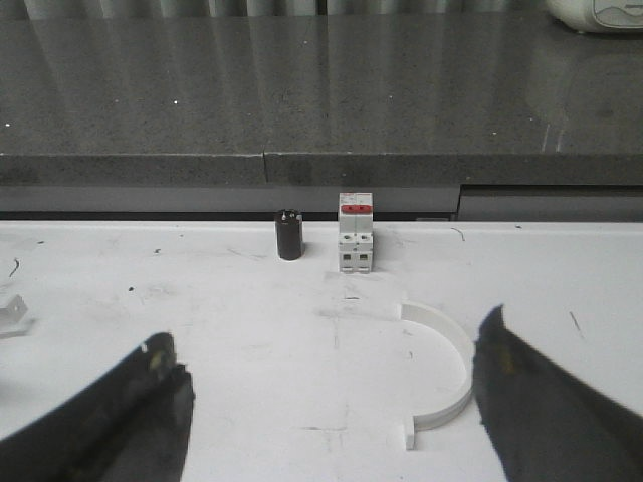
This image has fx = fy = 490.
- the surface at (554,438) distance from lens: 7.8 cm
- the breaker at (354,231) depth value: 51.5 cm
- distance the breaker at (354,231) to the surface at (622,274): 27.9 cm
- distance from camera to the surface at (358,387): 41.6 cm
